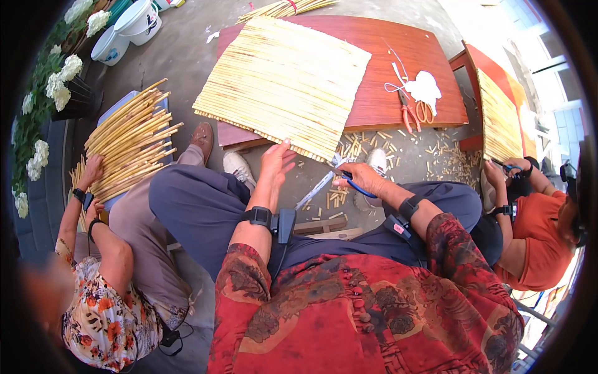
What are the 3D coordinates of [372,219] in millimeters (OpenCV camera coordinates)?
(284, 133, 703)

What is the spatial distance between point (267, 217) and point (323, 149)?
218 millimetres

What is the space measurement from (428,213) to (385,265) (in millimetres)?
148

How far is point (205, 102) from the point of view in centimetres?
46.1

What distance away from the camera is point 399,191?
38.2 cm

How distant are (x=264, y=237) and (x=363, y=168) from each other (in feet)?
0.897

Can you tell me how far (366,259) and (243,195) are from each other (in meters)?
0.344

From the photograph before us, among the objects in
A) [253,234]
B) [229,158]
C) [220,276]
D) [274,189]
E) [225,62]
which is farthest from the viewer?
[229,158]

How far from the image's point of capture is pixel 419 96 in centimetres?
49.6

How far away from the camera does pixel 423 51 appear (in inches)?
19.09

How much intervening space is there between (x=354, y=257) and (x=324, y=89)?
41.0 centimetres

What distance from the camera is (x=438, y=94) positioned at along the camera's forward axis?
1.569 ft

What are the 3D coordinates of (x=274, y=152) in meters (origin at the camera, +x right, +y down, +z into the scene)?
(-0.055, -0.074, 0.428)

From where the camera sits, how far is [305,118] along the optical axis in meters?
0.458

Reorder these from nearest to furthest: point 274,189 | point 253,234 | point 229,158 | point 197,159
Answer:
point 253,234, point 274,189, point 197,159, point 229,158

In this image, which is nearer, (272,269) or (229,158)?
(272,269)

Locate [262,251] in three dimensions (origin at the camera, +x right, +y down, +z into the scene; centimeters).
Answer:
(-6.5, 11.5, 31.3)

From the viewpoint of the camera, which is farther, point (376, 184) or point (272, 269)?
point (376, 184)

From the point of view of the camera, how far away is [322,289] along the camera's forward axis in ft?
0.712

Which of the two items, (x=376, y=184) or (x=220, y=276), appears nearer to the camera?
(x=220, y=276)

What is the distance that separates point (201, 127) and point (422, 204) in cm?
75.4

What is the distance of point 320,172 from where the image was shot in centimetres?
70.3

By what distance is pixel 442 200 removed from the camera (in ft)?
1.128
